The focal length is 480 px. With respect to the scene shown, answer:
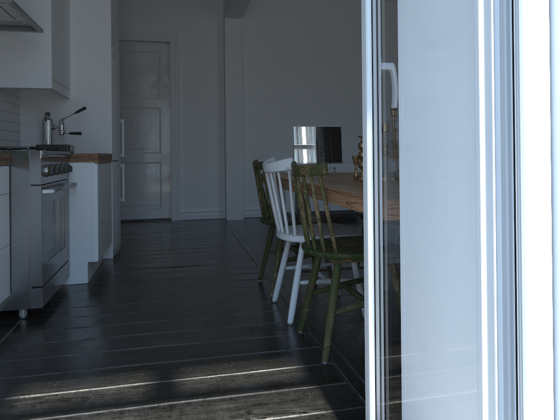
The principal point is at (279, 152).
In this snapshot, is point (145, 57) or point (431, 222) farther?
point (431, 222)

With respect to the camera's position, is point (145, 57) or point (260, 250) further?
point (145, 57)

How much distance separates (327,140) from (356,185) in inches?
181

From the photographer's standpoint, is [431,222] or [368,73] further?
[431,222]

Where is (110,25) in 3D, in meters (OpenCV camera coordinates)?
(-1.42, -1.07, 4.04)

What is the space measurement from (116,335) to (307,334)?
0.92m

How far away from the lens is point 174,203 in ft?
20.8

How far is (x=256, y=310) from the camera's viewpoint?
8.67 ft

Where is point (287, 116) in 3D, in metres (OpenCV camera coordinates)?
(0.10, -0.51, 6.70)

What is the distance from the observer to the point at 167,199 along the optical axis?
638cm

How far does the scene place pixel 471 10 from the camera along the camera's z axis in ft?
47.9

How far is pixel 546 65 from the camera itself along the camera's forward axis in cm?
74

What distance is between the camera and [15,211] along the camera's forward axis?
252cm

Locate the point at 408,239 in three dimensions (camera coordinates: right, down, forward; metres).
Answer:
(3.64, 2.48, 13.68)

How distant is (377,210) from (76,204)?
14.9ft

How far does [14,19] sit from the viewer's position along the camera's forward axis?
2906 millimetres

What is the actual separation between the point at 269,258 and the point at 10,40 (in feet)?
8.14

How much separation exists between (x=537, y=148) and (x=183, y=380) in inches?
62.8

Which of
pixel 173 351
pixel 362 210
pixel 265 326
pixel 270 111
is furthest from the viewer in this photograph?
pixel 270 111

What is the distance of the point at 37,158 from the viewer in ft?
8.34

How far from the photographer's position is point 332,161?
6.78 m

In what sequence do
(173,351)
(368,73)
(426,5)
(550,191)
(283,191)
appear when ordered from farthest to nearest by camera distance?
(426,5), (283,191), (173,351), (368,73), (550,191)

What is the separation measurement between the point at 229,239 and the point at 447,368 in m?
10.8
